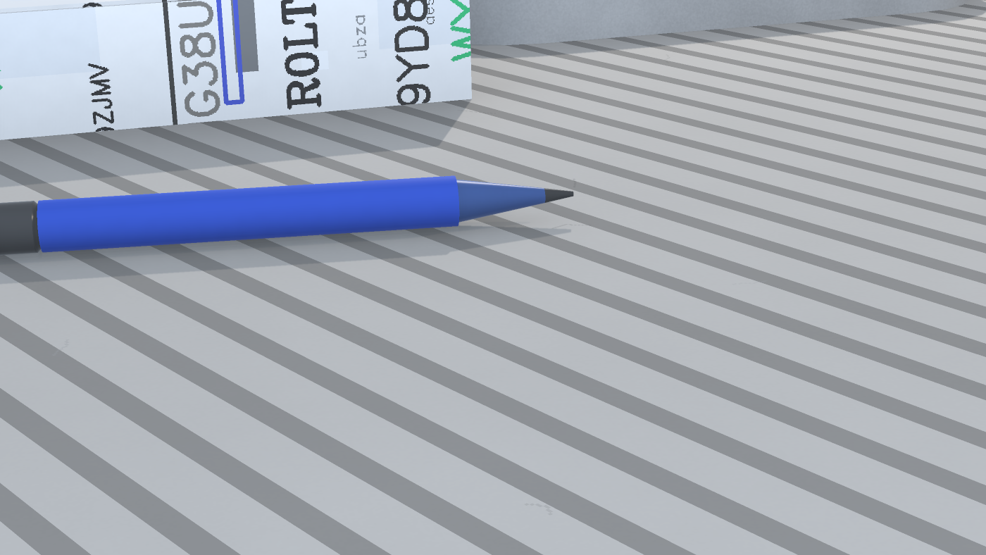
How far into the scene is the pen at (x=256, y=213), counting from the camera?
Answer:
about 32.8 centimetres
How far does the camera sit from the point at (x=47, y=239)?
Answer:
about 32.3 centimetres
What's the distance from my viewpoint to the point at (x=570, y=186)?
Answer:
about 36.4 centimetres
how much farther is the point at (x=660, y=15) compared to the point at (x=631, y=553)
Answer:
about 30.0 centimetres
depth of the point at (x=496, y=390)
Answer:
about 26.1 centimetres
